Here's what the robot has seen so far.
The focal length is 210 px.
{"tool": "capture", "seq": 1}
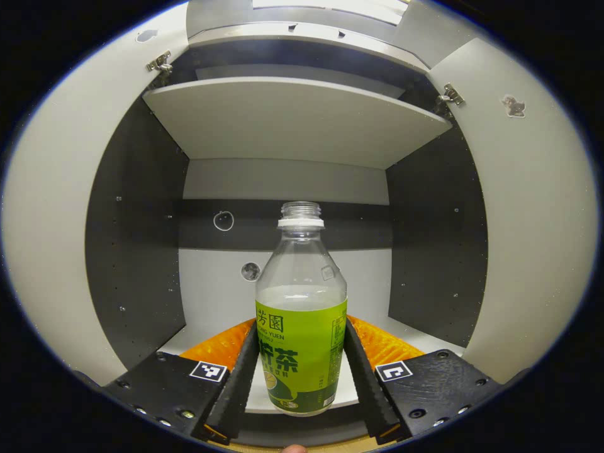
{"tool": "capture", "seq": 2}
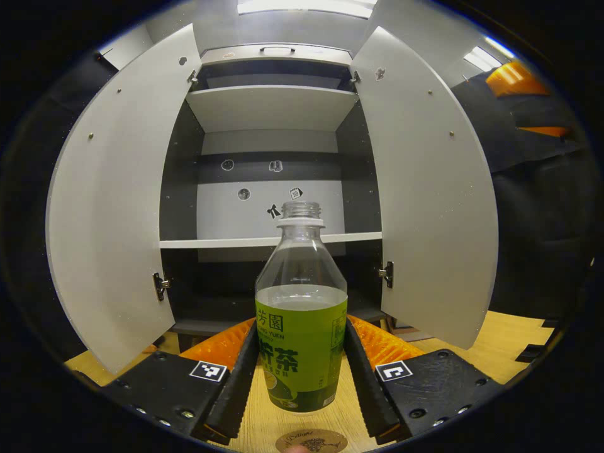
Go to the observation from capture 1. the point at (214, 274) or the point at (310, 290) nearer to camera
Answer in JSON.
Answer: {"value": "point at (310, 290)"}
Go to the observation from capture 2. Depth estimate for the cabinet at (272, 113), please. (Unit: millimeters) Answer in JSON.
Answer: {"value_mm": 522}
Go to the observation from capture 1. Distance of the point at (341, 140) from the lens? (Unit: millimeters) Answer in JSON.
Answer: {"value_mm": 332}
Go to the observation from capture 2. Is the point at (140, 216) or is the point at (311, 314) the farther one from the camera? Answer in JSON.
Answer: {"value": "point at (140, 216)"}
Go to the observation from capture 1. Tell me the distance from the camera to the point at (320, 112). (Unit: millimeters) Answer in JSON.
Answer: {"value_mm": 252}
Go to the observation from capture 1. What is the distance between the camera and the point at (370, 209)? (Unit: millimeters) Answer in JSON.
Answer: {"value_mm": 424}
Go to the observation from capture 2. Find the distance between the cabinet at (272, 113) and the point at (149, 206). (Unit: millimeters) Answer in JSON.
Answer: {"value_mm": 465}
